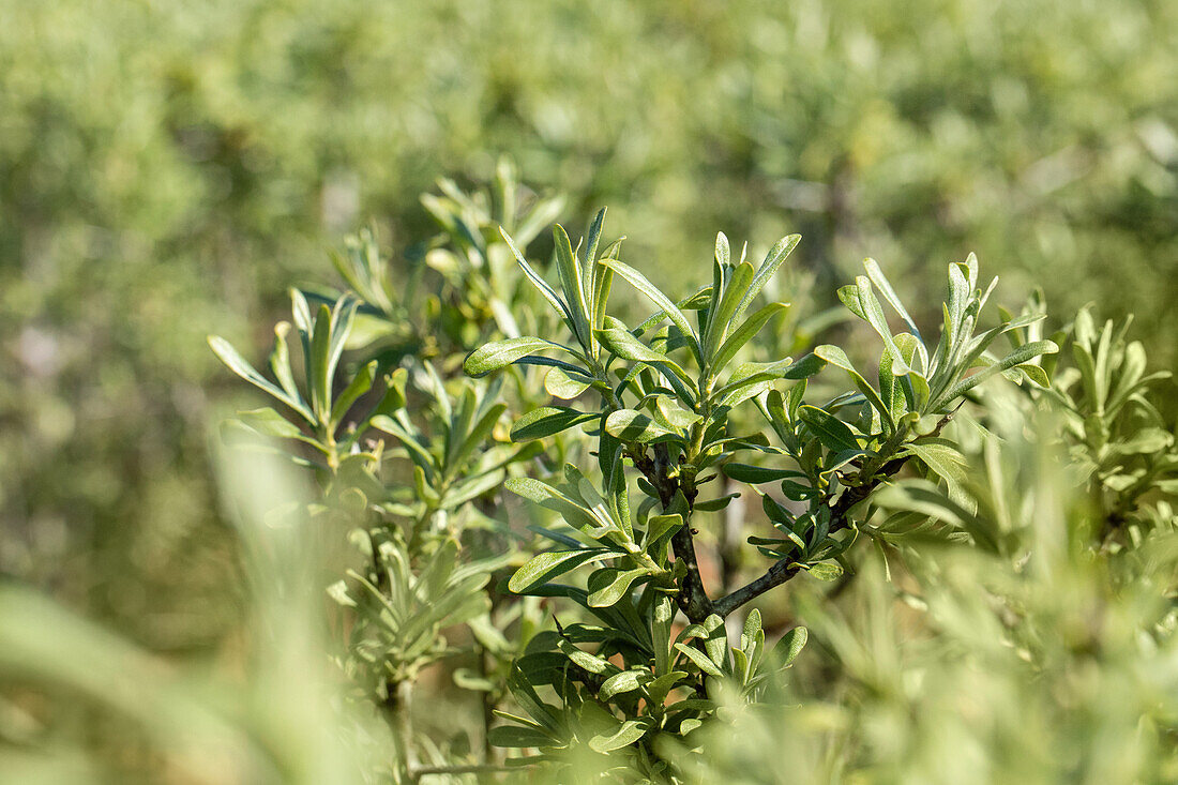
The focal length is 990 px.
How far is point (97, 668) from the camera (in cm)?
21.4
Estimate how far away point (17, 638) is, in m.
0.208
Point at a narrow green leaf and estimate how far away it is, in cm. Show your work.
Position in the image: (994, 370)
Opposite edges: (929, 407), (1052, 342)
Span in the image = √((1052 - 929)² + (407 - 342)²) = 139 px
Real span ≈ 4.9 cm
Distance = focal length · real span / span in the image = 990 · 4.9 / 139 = 34.9 cm
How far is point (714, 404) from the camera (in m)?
0.365
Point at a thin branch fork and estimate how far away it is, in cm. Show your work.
Position in the image: (793, 569)
Opposite edges: (720, 616), (906, 457)
Span in the image = √((906 - 720)² + (616 - 457)²) = 245 px
Real span ≈ 9.0 cm
Distance = focal length · real span / span in the image = 990 · 9.0 / 245 = 36.4 cm
